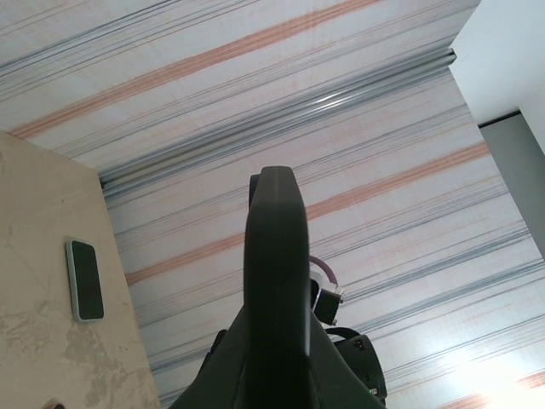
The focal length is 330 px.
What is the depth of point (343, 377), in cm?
6.1
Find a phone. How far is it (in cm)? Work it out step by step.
Pixel: (88, 307)
Opposite edges: (80, 241), (89, 320)
Size in pixels = √((89 - 80)² + (320 - 241)²) = 80 px
Actual size ≈ 15.0 cm
Distance = focal length · actual size / size in pixels = 330 · 15.0 / 80 = 61.9 cm
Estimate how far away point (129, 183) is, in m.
0.866
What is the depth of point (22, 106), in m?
0.519
